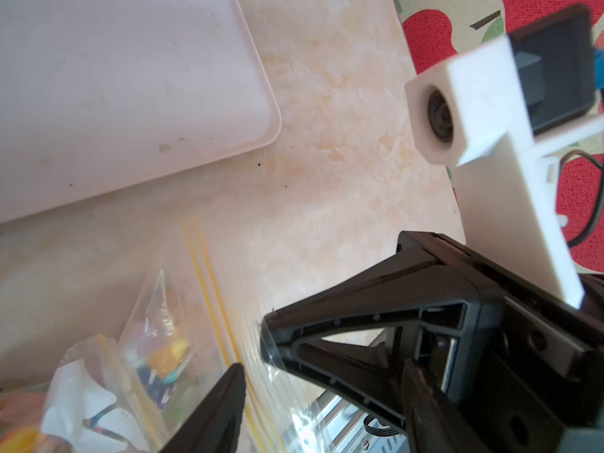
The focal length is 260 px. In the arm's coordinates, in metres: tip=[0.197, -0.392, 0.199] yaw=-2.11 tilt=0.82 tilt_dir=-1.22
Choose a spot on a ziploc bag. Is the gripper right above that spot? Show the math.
Ziploc bag: pixel (102, 421)
Where the gripper would land: (303, 363)
Gap right in the picture ≈ -0.069 m
Gap up in the picture ≈ -0.033 m
Picture right, in the arm's axes = (cos(yaw), sin(yaw)) = (cos(-2.11), sin(-2.11)) = (-0.513, -0.858)
Picture up, in the arm's axes = (-sin(yaw), cos(yaw)) = (0.858, -0.513)
Move = gap right * picture right + gap up * picture up = -0.069 * (-0.513, -0.858) + (-0.033) * (0.858, -0.513) = (0.007, 0.076) m
Target = tip + move = (0.197, -0.392) + (0.007, 0.076) = (0.204, -0.316) m
Length of the move = sqrt(0.007^2 + 0.076^2) = 0.076 m
Lined up (within 0.02 m)? 0.076 >= 0.02, so no
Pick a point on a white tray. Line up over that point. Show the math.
White tray: pixel (107, 93)
Where the gripper would land: (303, 363)
Gap right in the picture ≈ -0.092 m
Gap up in the picture ≈ 0.171 m
Picture right, in the arm's axes = (cos(yaw), sin(yaw)) = (cos(-2.11), sin(-2.11)) = (-0.513, -0.858)
Picture up, in the arm's axes = (-sin(yaw), cos(yaw)) = (0.858, -0.513)
Move = gap right * picture right + gap up * picture up = -0.092 * (-0.513, -0.858) + 0.171 * (0.858, -0.513) = (0.194, -0.009) m
Target = tip + move = (0.197, -0.392) + (0.194, -0.009) = (0.391, -0.401) m
Length of the move = sqrt(0.194^2 + (-0.009)^2) = 0.194 m
Lined up before the move (within 0.02 m)? 0.194 >= 0.02, so no
